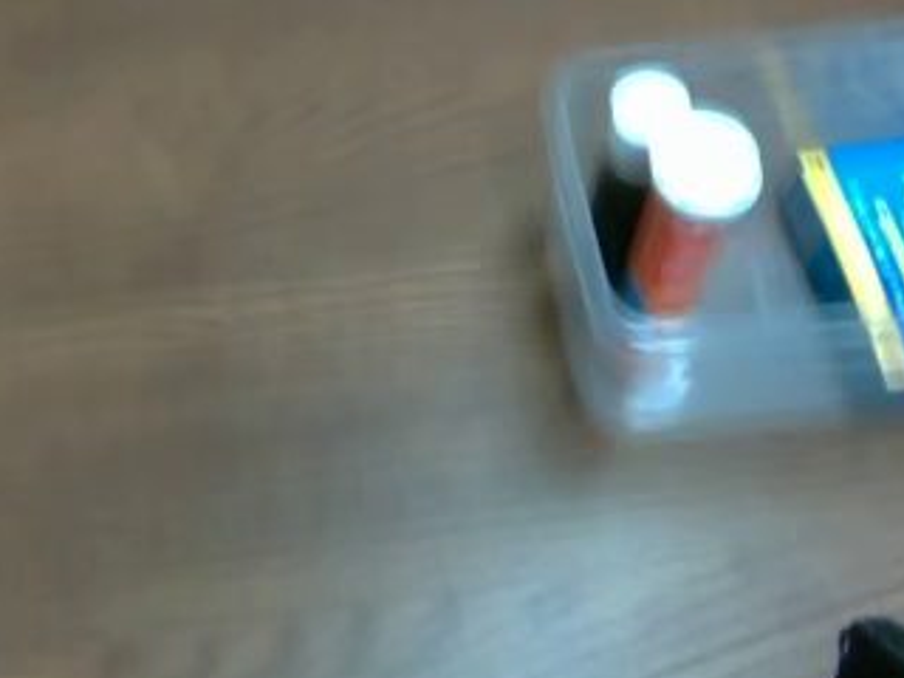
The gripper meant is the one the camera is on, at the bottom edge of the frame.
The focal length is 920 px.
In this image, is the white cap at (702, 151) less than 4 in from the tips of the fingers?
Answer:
no
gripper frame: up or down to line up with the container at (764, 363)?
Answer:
down
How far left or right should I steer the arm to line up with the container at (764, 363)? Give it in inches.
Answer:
right by 5.1 in
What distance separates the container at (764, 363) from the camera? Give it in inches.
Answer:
about 12.6 in
